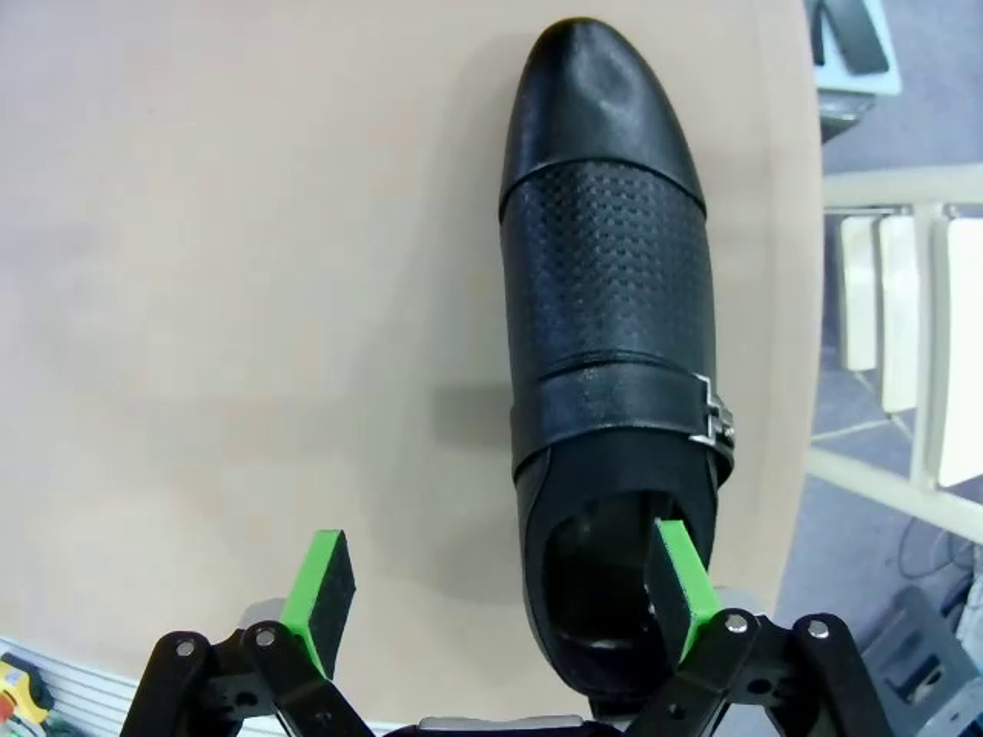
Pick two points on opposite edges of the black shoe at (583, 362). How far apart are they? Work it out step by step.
Real span ≈ 7.1 cm
Endpoints: (512, 366), (713, 355)
Apparent span = √((713 - 512)² + (366 - 355)²) = 201 px
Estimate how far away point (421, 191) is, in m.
0.23
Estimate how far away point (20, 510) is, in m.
0.28
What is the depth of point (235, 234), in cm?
23.6
